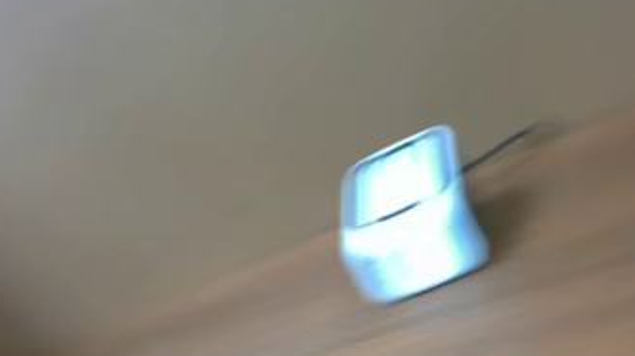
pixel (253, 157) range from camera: 72.8 cm.
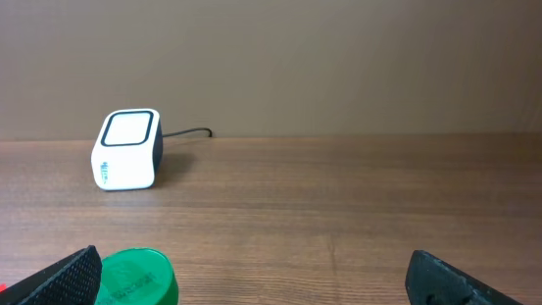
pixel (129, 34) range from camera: 54.5 cm.
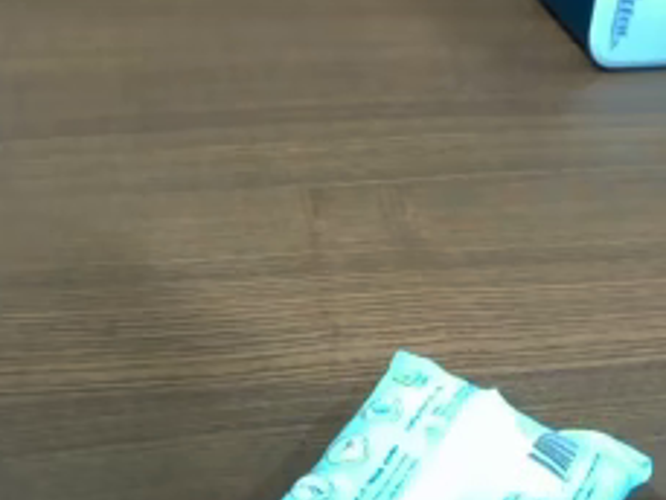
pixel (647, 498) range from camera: 28.9 cm.
